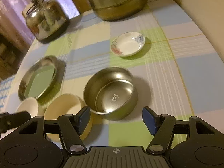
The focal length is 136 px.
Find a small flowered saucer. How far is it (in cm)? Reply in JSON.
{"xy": [128, 43], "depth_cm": 40.5}
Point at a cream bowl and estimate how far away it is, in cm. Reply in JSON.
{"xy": [66, 105], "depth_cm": 32.7}
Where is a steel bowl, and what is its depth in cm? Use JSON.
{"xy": [111, 92], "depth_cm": 32.3}
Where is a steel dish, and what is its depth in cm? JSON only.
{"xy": [26, 84], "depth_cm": 46.4}
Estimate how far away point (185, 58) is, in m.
0.304
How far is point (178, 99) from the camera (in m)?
0.255
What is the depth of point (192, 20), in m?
0.372
